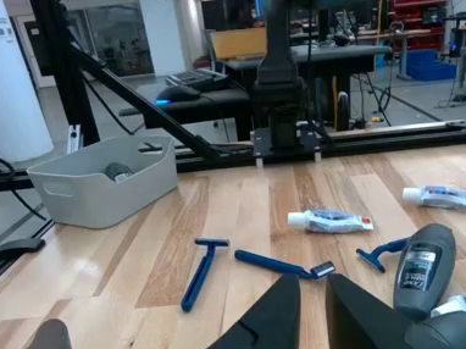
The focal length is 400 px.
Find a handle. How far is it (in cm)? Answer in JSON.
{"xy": [243, 255], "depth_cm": 43.9}
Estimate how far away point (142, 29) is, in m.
4.58
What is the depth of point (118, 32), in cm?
457.3
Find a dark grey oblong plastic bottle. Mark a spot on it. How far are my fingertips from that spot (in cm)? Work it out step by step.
Where the fingertips would meet: pixel (313, 289), depth ~ 10.9 cm
Dark grey oblong plastic bottle: pixel (427, 260), depth ~ 33.7 cm
Forward = object depth - fingertip depth = 33.7 - 10.9 = 22.8 cm
Right of the fingertips ~ 11.9 cm
Down from the fingertips ~ 1.5 cm
Straight-line distance = sqrt(forward**2 + right**2 + down**2) = sqrt(22.8**2 + 11.9**2 + 1.5**2) = 25.8 cm
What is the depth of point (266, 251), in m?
0.46
